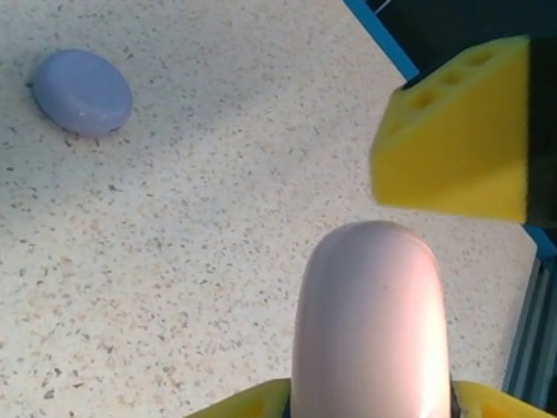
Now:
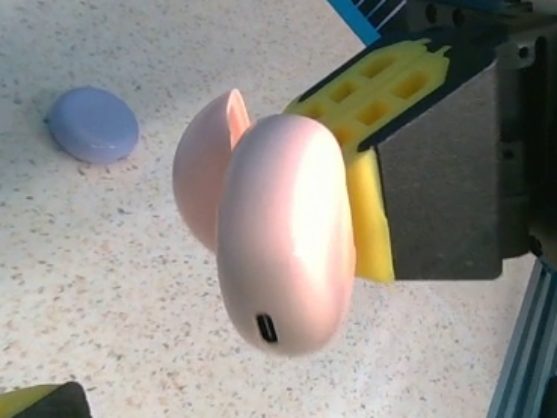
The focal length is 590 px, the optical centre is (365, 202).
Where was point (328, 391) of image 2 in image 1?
hidden
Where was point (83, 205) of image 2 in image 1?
[70, 180]
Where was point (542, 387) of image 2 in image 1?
[546, 385]
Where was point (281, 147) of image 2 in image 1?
moved
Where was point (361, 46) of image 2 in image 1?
[361, 28]
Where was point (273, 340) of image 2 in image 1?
moved
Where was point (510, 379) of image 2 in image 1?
[515, 378]
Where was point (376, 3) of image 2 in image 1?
out of view
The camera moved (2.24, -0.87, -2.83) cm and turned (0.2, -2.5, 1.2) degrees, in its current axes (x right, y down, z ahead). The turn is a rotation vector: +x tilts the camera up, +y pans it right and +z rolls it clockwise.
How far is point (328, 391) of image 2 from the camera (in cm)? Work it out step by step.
Match in image 1: hidden, so can't triangulate
Depth by eye: about 37.2 cm
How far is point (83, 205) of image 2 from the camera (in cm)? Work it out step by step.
Match in image 1: (70, 180)
Lens distortion: small
With the camera's turn undone = (70, 180) rotated by (-0.2, 2.5, -1.2) degrees = (101, 188)
Disparity in x = 101 - 83 = 18 px
Pixels from centre = 101 - 365 = -264 px
Depth = (focal length * move right - pixels from centre * move ahead) / disparity = (590 * 2.24 - (-264) * (-2.83)) / 18 = (1321.6 - 747.12) / 18 = 574.48 / 18 = 31.9 cm
